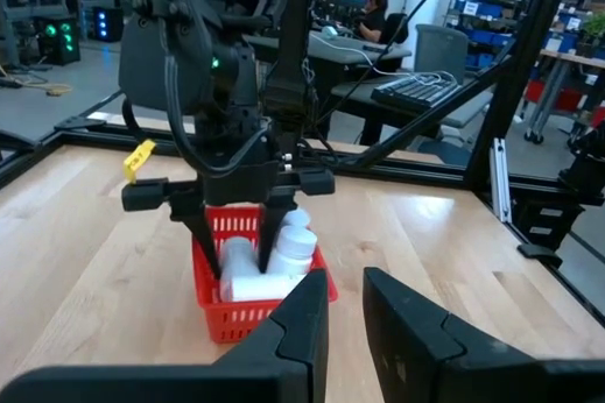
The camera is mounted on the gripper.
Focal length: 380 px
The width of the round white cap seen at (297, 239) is 3.5 centimeters.
